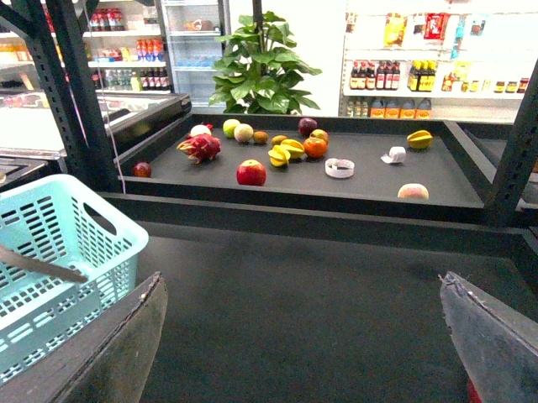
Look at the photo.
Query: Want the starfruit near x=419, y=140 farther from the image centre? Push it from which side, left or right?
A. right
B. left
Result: B
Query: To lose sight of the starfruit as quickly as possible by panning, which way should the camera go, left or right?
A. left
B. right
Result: A
